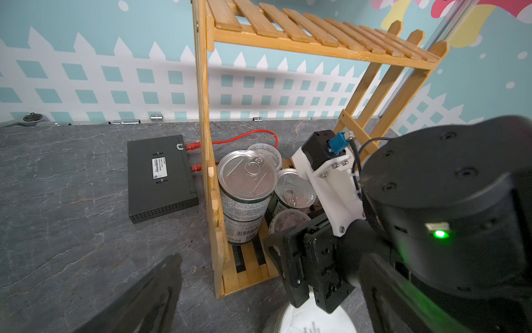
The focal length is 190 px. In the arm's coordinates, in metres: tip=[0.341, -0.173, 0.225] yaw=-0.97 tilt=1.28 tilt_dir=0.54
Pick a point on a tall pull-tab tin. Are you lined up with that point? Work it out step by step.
Tall pull-tab tin: pixel (247, 184)
Going straight down, the gripper lands at: (236, 327)
Gap right in the image ≈ -0.011 m (measured in the arm's xy plane; from this camera angle, the point appears right of the landing spot)
Gap up in the image ≈ 0.106 m
Image right, in the arm's axes = (cos(yaw), sin(yaw)) = (cos(-0.97), sin(-0.97)) = (0.565, -0.825)
Image up, in the arm's axes = (-sin(yaw), cos(yaw)) = (0.825, 0.565)
Move = gap right · image right + gap up · image up = -0.011 · (0.565, -0.825) + 0.106 · (0.825, 0.565) = (0.081, 0.069) m
New position = tip + move = (0.341, -0.173) + (0.081, 0.069) = (0.422, -0.104) m
Length of the move = √(0.081² + 0.069²) = 0.106 m
Lined up (within 0.02 m)? 0.106 ≥ 0.02, so no
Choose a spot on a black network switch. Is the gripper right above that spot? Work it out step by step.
Black network switch: pixel (161, 175)
Going straight down, the gripper lands at: (236, 327)
Gap right in the image ≈ -0.157 m
Gap up in the image ≈ 0.189 m
Image right, in the arm's axes = (cos(yaw), sin(yaw)) = (cos(-0.97), sin(-0.97)) = (0.565, -0.825)
Image up, in the arm's axes = (-sin(yaw), cos(yaw)) = (0.825, 0.565)
Move = gap right · image right + gap up · image up = -0.157 · (0.565, -0.825) + 0.189 · (0.825, 0.565) = (0.067, 0.236) m
New position = tip + move = (0.341, -0.173) + (0.067, 0.236) = (0.408, 0.063) m
Length of the move = √(0.067² + 0.236²) = 0.245 m
Lined up (within 0.02 m)? 0.245 ≥ 0.02, so no
